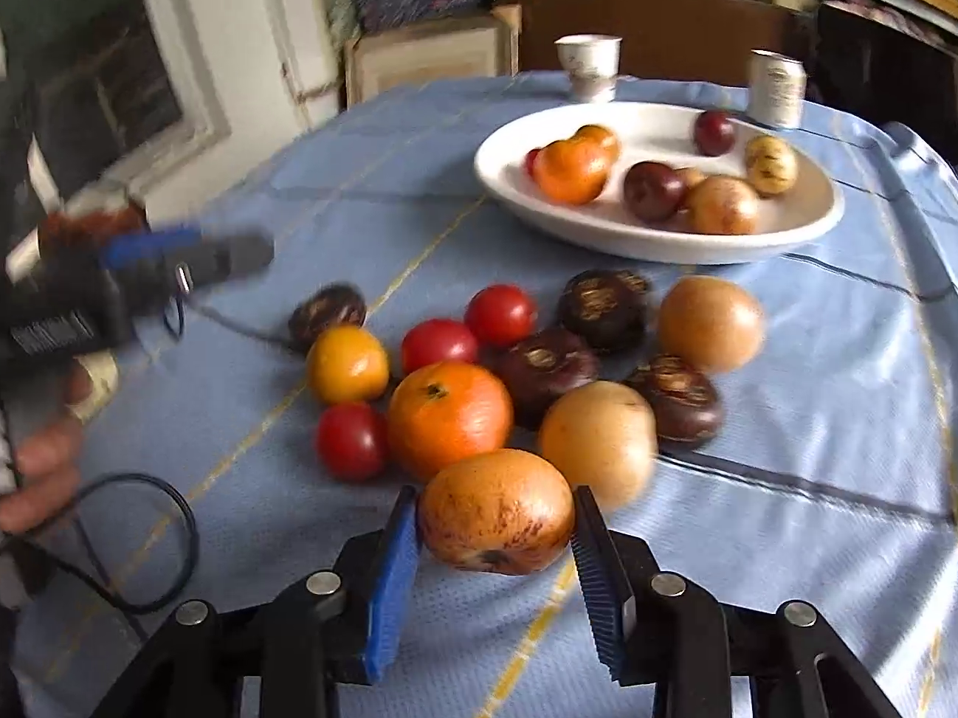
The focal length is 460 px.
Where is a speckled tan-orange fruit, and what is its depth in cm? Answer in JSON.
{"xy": [497, 510], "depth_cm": 10.6}
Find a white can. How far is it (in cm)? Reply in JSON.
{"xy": [779, 88], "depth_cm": 34.8}
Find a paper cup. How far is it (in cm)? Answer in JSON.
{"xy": [590, 66], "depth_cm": 43.5}
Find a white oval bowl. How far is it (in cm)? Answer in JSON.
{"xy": [776, 241], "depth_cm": 18.3}
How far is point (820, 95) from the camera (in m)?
0.78
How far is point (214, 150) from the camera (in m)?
1.07
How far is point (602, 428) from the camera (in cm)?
13.6
